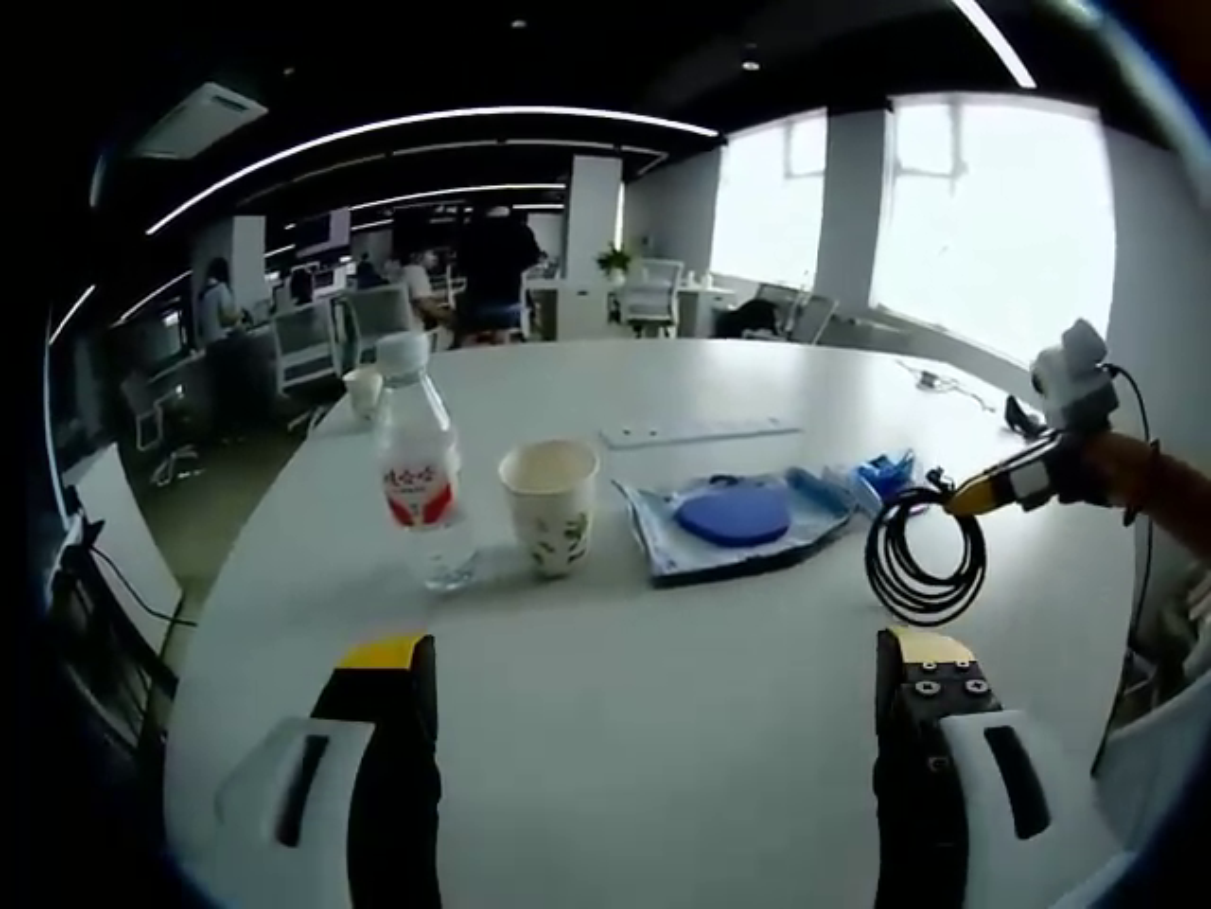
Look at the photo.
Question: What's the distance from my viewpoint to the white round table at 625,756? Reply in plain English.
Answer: The estimated depth of the white round table at 625,756 from the camera is 16.9 cm.

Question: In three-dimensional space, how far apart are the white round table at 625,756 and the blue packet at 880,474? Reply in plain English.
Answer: Between the white round table at 625,756 and the blue packet at 880,474, the distance is 38.3 cm.

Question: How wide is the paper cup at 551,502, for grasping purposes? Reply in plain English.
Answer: The paper cup at 551,502 measures 5.6 cm across.

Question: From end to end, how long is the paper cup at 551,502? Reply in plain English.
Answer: Tip to tip, the paper cup at 551,502 measures about 10.1 cm.

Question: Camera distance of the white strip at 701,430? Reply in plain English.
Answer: The white strip at 701,430 lies at roughly 52.7 cm from the camera.

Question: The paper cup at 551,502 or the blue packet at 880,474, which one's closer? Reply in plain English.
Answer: Comparing the blue packet at 880,474 and the paper cup at 551,502, the smaller distance from the camera belongs to the paper cup.

